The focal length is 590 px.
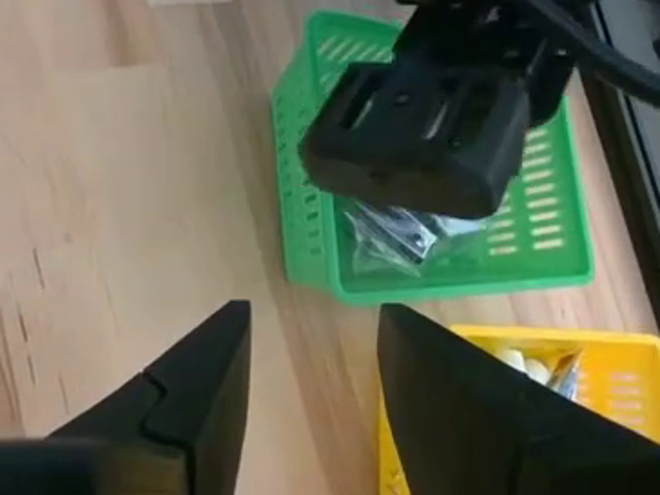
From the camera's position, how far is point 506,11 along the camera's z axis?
0.536ft

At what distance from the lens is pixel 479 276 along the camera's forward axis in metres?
0.278

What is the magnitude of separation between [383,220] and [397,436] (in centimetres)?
18.1

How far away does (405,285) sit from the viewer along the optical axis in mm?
238

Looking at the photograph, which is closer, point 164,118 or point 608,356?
point 164,118

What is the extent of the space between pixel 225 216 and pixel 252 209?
14 mm

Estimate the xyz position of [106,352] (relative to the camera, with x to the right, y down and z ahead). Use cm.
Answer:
(-8.5, 4.0, 21.7)

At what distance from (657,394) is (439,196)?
0.759 feet

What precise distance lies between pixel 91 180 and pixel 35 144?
0.025m

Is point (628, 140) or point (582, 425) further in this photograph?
point (628, 140)

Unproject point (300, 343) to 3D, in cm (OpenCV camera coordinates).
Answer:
(-1.4, 4.3, 26.5)

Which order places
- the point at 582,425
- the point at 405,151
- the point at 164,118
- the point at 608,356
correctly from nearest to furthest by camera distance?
the point at 582,425 → the point at 405,151 → the point at 164,118 → the point at 608,356

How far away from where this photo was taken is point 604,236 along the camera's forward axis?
403mm

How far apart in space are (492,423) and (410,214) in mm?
216

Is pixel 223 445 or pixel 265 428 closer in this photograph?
pixel 223 445

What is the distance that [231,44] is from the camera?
0.265 m

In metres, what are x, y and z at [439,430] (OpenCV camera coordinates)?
(0.014, 0.024, 0.080)

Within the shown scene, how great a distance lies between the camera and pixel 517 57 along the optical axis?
15.5 centimetres

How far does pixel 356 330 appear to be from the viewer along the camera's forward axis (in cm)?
28.2

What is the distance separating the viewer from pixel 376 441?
0.281m

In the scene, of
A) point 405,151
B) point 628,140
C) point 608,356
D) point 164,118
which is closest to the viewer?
point 405,151

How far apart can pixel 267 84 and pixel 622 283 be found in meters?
0.277

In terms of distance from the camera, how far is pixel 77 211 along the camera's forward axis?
0.217m
